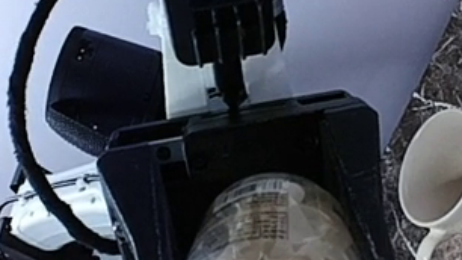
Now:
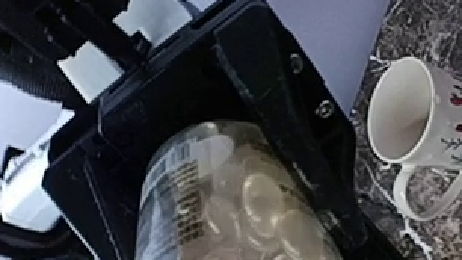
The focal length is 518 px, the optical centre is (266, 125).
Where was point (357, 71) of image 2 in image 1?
[397, 106]
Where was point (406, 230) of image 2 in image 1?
out of view
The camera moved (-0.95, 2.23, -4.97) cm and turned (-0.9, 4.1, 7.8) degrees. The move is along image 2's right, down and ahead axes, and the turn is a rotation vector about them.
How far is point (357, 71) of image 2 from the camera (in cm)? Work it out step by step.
In image 1: (397, 106)
Lens distortion: small
Corrected for the turn = (397, 106) rotated by (0.9, -4.1, -7.8) degrees = (354, 83)
Disparity in y = 83 - 71 = 12 px
Pixels from centre = 83 - 125 = -42 px
Depth = (focal length * move down - pixels from centre * move ahead) / disparity = (518 * 2.23 - (-42) * (-4.97)) / 12 = (1155.14 - 208.74) / 12 = 946.4 / 12 = 78.9 cm
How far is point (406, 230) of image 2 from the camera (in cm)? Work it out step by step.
In image 1: out of view, so can't triangulate
Depth by eye ≈ 59.5 cm
